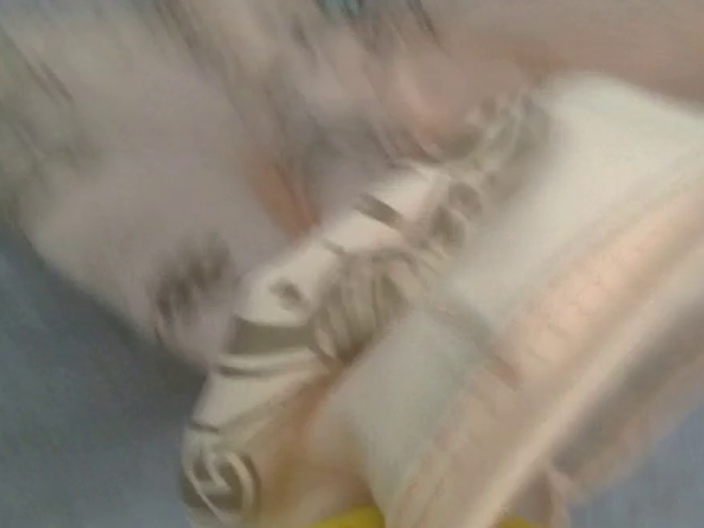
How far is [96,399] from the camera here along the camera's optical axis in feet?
1.076

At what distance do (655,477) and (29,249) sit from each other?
36.7 cm

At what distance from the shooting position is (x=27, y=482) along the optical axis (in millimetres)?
307

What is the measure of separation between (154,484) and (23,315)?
0.123 meters

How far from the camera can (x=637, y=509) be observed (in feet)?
0.971

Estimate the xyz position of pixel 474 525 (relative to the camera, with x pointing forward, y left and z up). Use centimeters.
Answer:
(7.1, -1.4, -3.1)

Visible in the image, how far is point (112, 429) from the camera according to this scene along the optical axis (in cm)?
32.0

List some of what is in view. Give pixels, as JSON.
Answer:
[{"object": "t-shirt", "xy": [526, 351]}]

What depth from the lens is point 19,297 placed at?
358 mm

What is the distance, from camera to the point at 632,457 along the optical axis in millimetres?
309

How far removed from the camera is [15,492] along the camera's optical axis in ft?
1.001

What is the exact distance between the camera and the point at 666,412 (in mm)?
321

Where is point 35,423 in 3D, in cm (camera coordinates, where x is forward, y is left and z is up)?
(32.2, 15.8, -8.0)
